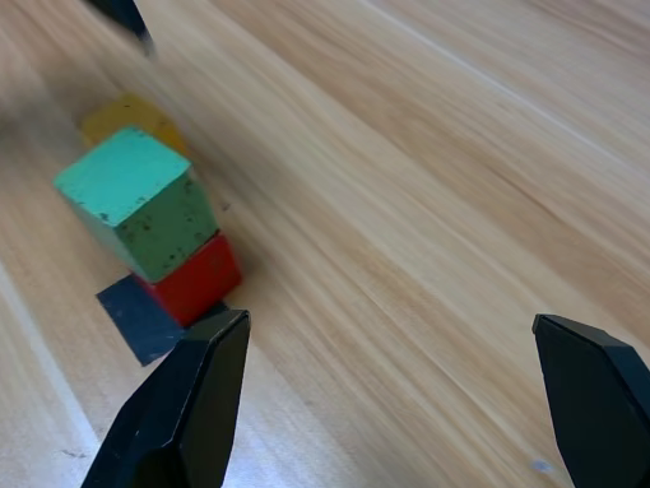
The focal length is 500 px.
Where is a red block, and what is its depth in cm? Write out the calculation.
Location: (191, 289)
Edge pixels: (159, 302), (234, 262)
Apparent size = √((234 − 159)² + (302 − 262)²) = 85 px
True size ≈ 4.1 cm
Depth = focal length × true size / apparent size = 500 × 4.1 / 85 = 24.1 cm
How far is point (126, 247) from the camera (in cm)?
18.8
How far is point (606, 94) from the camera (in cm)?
31.9
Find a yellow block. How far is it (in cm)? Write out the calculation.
Location: (129, 111)
Edge pixels: (86, 117), (175, 127)
Apparent size = √((175 − 86)² + (127 − 117)²) = 90 px
True size ≈ 5.1 cm
Depth = focal length × true size / apparent size = 500 × 5.1 / 90 = 28.3 cm
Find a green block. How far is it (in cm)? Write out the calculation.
Location: (131, 190)
Edge pixels: (99, 145), (188, 257)
Apparent size = √((188 − 99)² + (257 − 145)²) = 143 px
True size ≈ 5.6 cm
Depth = focal length × true size / apparent size = 500 × 5.6 / 143 = 19.6 cm
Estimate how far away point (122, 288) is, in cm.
26.2
